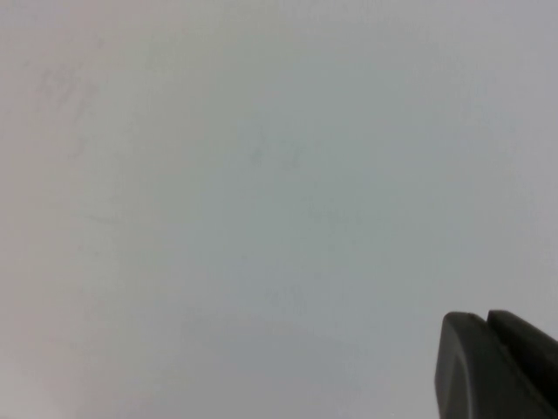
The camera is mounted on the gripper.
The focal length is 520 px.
Operator: Checking: how far is pixel (x=520, y=389) from my camera right now? Roughly is fine.
Robot: about 3 inches
Operator: Give me the depth of pixel (x=452, y=342). Roughly is fine.
Robot: about 4 inches
Operator: Checking: how far is pixel (x=455, y=336) from my camera right now? Roughly is fine.
Robot: about 4 inches
Operator: How far from the camera would you say pixel (x=520, y=373) is? Roughly is fine.
Robot: about 3 inches
